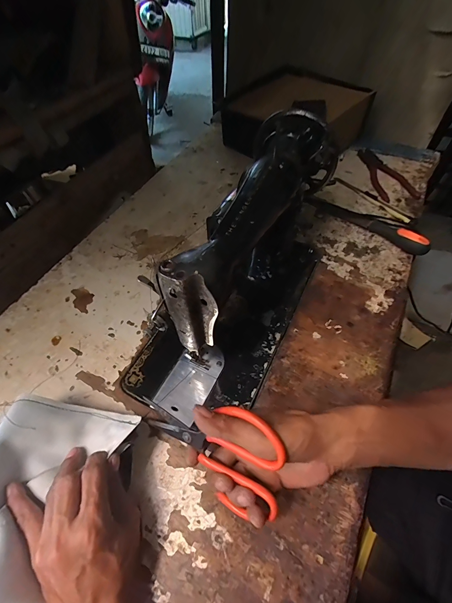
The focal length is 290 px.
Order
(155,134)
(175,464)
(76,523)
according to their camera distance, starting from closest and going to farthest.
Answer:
1. (76,523)
2. (175,464)
3. (155,134)

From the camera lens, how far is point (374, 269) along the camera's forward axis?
511 millimetres

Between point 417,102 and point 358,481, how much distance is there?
37.17 inches

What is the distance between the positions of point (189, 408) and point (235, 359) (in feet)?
0.304

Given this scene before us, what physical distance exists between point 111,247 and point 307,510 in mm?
511

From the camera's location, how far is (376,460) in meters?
0.280

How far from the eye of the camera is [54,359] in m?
0.427

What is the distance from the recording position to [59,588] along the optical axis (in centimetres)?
23.4

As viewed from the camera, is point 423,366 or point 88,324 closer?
point 88,324

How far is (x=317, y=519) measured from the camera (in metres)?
0.307

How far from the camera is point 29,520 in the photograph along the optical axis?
10.71 inches

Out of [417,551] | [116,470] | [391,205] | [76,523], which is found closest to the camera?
[76,523]

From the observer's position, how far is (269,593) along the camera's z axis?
274 millimetres

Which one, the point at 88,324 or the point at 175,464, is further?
the point at 88,324

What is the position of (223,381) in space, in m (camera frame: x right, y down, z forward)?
(-0.003, 0.110, 0.400)

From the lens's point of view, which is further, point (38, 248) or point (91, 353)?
point (38, 248)

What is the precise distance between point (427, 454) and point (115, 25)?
0.951 m

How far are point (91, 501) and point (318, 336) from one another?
336 millimetres

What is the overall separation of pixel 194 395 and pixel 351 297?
29.2cm

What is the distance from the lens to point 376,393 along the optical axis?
38.0 cm

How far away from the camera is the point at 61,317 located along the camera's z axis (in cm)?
46.8

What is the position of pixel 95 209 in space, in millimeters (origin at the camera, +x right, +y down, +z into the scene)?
(-325, -230, 726)

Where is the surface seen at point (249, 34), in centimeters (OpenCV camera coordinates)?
(6.6, -75.0, 81.6)
